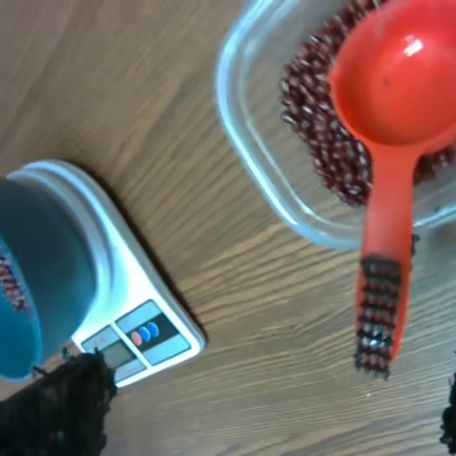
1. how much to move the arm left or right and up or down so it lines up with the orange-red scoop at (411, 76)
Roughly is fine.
Slide 5 cm to the right and 6 cm up.
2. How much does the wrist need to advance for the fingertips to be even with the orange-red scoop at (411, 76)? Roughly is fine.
12 cm.
